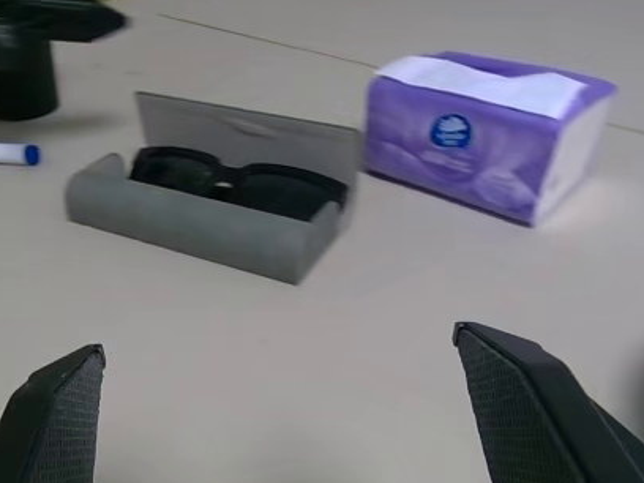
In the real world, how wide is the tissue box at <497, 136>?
93 millimetres
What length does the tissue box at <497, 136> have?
145 millimetres
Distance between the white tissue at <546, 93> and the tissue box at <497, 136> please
35 millimetres
